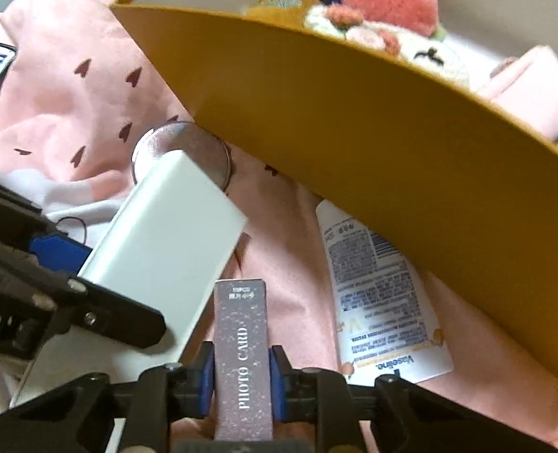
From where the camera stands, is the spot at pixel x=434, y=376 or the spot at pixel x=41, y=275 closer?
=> The spot at pixel x=41, y=275
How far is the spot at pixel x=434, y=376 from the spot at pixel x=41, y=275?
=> 17.3 centimetres
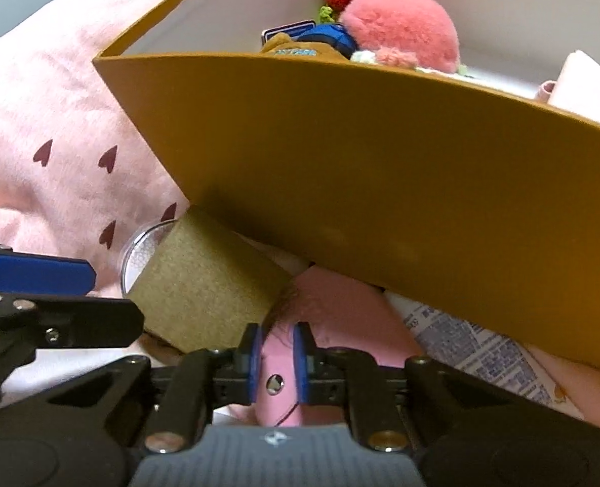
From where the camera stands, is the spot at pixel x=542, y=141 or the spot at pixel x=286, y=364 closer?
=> The spot at pixel x=542, y=141
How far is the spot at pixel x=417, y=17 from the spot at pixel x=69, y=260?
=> 22.5 centimetres
